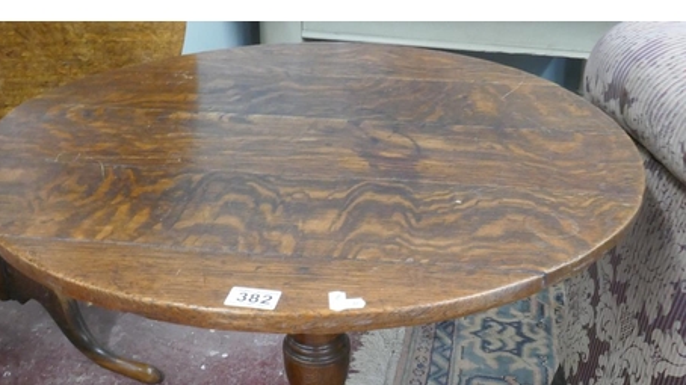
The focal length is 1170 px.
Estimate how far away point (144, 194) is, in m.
1.18
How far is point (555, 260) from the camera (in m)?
1.08
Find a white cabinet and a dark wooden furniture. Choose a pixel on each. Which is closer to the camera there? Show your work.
White cabinet: at (454, 36), depth ≈ 213.0 cm
Dark wooden furniture: at (309, 216), depth ≈ 114.3 cm
Compare the depths: 114.3 < 213.0
Closer: dark wooden furniture
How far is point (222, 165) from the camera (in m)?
1.23
